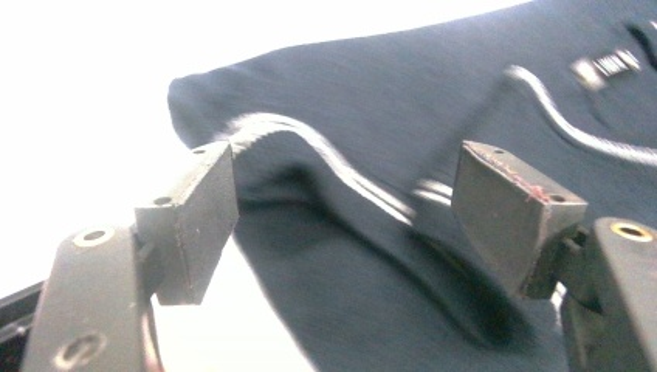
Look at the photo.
> I'd like the distance from the camera to the spot at x=126, y=349.
4.8 centimeters.
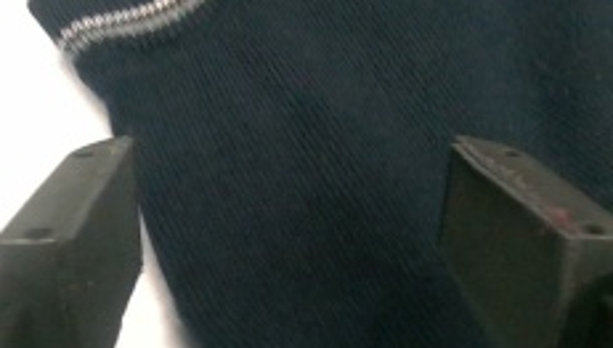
> I'd like the distance from the camera to the spot at x=65, y=266.
7.2 centimeters.
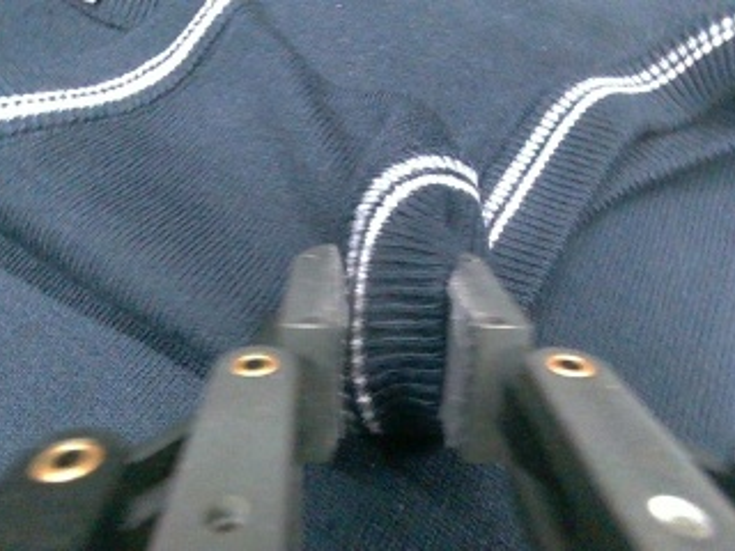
> I'd like the distance from the camera to the spot at x=584, y=412.
6.3 centimeters.
